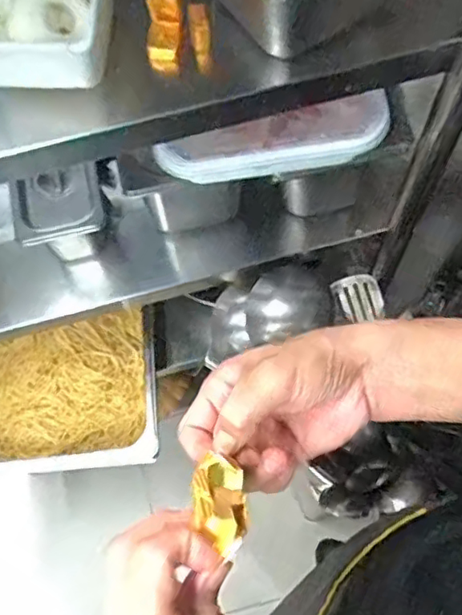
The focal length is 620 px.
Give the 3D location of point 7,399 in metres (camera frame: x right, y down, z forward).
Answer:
(-0.378, 0.156, 1.037)

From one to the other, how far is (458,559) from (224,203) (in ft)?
1.754

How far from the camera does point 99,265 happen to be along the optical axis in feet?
2.825

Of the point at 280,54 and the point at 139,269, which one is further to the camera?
the point at 139,269

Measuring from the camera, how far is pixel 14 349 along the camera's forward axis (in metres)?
1.013

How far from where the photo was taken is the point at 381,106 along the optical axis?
630 millimetres

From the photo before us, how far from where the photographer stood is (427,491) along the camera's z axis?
33.16 inches

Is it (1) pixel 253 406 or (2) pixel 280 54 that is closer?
(1) pixel 253 406

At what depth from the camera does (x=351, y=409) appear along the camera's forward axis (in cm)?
38.7

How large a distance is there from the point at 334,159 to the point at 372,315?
15.39 inches

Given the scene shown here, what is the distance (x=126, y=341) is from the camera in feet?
3.477

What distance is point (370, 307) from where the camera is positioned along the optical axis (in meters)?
0.982

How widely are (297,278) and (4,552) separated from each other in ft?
5.288

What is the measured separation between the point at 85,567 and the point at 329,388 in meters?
1.949

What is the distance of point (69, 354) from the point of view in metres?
1.019

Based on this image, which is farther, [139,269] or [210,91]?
[139,269]

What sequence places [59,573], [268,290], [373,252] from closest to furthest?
[268,290]
[373,252]
[59,573]

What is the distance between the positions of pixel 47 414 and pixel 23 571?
1236mm

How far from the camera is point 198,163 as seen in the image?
2.104ft

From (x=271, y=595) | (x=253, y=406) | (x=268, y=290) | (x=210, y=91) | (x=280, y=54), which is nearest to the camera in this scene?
(x=253, y=406)

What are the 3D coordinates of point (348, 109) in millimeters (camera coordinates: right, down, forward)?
(117, -197, 628)

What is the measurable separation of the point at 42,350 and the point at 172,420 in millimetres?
423

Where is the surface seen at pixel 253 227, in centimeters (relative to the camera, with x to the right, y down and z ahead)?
(2.9, -10.7, 83.1)
